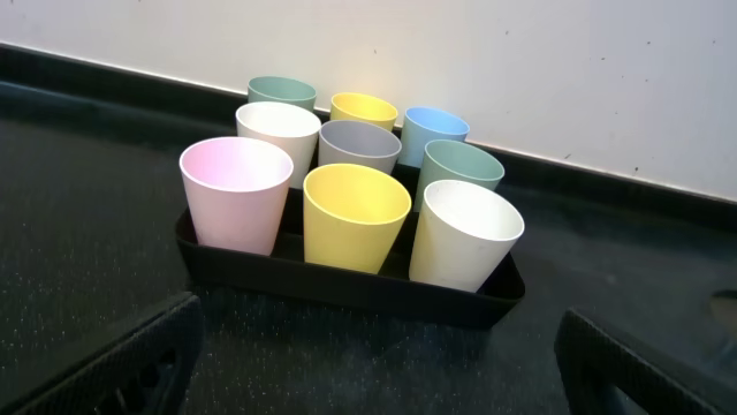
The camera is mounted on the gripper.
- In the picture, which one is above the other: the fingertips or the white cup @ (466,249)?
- the white cup @ (466,249)
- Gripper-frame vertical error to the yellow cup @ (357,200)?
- down 2.0 inches
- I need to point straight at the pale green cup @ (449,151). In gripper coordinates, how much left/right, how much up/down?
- right 2.7 inches; down 1.6 inches
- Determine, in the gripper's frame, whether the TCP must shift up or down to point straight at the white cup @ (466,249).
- down
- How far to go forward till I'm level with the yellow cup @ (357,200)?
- ~7.7 inches
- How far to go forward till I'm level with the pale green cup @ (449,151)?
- ~11.4 inches
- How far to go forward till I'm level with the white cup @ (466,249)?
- ~5.8 inches
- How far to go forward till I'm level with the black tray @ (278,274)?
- ~5.6 inches
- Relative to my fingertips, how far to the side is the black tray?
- left 2.7 inches
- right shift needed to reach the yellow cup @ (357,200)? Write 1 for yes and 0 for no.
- 0
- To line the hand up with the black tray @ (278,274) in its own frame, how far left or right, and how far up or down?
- left 2.7 inches; down 3.4 inches
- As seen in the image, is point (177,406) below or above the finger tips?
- below
